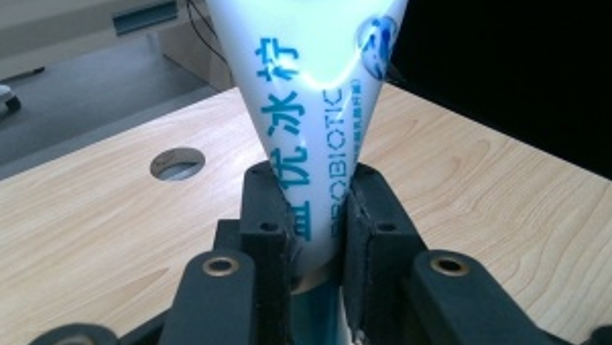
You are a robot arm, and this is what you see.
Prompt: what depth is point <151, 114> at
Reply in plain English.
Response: The camera depth at point <151, 114> is 1.574 meters.

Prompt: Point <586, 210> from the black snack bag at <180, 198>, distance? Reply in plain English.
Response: I can't answer that: there isn't a black snack bag in the photo.

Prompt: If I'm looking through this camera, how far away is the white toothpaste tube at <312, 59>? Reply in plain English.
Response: From the viewpoint of this photo, the white toothpaste tube at <312, 59> is 0.082 meters away.

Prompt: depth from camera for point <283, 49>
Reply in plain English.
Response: The depth of point <283, 49> is 0.081 meters.

